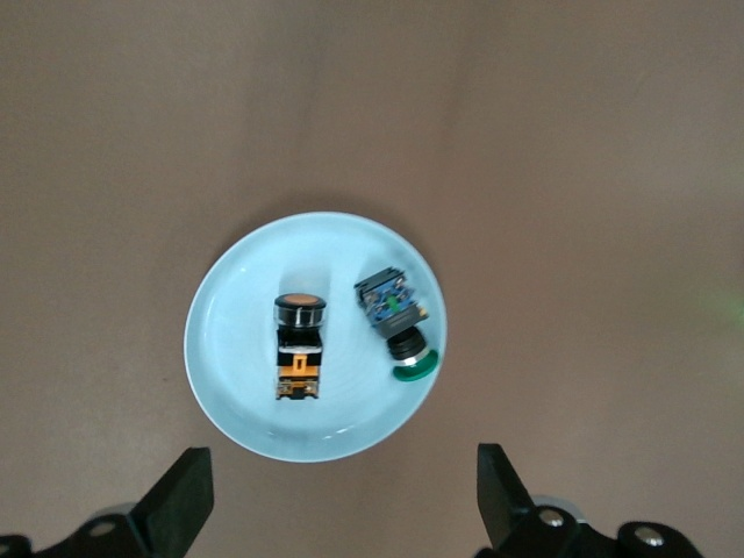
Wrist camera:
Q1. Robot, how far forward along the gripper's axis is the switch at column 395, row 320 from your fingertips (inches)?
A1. 6.1 inches or so.

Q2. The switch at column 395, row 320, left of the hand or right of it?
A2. right

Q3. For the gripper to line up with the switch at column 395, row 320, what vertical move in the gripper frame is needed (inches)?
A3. Moving 0.9 inches up aligns it.

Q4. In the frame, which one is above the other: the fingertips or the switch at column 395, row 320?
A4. In the frame, the switch at column 395, row 320 is above the fingertips.

